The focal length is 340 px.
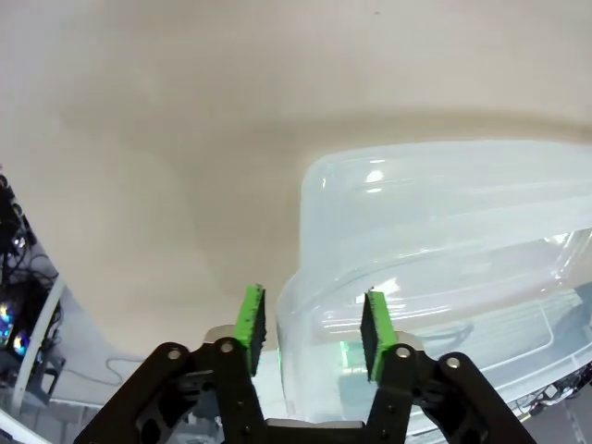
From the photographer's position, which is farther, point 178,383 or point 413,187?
point 413,187

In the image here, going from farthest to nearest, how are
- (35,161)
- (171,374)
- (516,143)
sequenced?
(516,143)
(35,161)
(171,374)

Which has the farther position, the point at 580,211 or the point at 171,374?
the point at 580,211

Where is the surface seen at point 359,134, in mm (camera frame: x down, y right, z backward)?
(-49, 34, -173)

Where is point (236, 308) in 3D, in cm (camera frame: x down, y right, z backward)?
(6.3, -4.6, -25.2)

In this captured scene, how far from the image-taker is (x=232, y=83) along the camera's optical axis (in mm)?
149

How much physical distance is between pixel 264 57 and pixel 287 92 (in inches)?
0.82

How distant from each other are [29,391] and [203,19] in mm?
2325

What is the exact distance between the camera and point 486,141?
0.593ft

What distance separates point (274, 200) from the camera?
0.194 meters

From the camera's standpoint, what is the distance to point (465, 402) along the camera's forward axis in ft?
0.273

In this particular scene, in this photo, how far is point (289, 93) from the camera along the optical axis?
0.156 meters

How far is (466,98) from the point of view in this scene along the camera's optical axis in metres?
0.163

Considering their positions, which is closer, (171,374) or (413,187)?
(171,374)

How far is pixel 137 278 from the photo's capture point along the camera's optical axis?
0.223 m

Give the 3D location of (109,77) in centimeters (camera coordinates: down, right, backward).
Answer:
(-7.4, -9.3, -13.7)

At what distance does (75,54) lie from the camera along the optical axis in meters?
0.125

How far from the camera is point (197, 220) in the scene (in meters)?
0.197

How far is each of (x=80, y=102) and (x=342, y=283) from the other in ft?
0.678

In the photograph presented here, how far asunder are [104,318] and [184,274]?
0.335 feet

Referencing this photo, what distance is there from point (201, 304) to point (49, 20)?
0.217 meters

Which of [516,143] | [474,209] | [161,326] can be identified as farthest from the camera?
[161,326]

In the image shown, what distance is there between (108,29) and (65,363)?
2.684 metres
